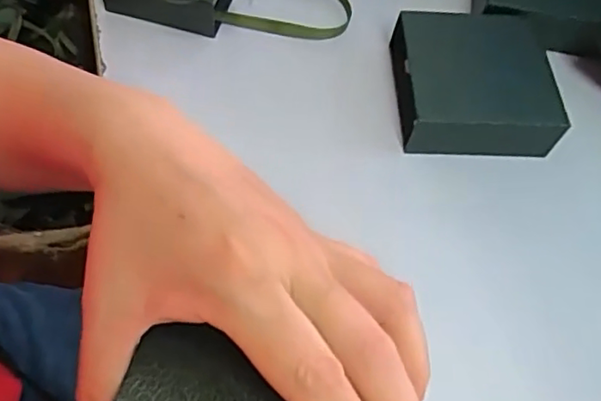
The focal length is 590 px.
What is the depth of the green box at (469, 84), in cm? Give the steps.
Edge pixels: (394, 86), (557, 86)
True size: about 10.7 cm
Size in pixels = 557 - 394 = 163 px
Distance = focal length * true size / size in pixels = 590 * 10.7 / 163 = 38.7 cm
